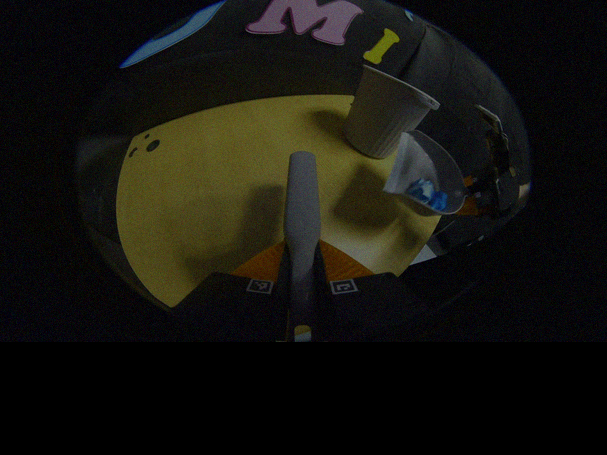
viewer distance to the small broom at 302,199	0.131 m
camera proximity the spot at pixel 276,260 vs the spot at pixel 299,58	the spot at pixel 276,260
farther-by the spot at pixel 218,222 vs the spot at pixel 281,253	0.082 m
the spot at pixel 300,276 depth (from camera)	0.088 m
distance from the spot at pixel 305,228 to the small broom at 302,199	0.029 m
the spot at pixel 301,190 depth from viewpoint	0.136 m
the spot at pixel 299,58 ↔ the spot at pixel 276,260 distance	0.487 m
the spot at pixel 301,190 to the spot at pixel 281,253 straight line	0.067 m
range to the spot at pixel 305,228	0.115 m
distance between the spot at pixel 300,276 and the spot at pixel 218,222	0.165 m
